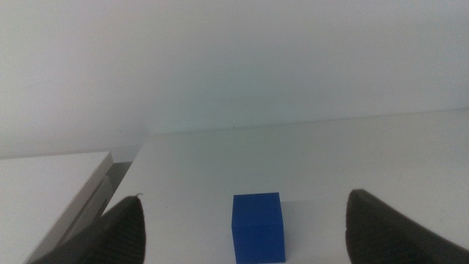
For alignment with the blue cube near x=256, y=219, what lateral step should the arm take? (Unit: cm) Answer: Right: 1.8 cm.
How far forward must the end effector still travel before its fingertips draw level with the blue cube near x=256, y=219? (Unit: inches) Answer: Around 6.5 in.
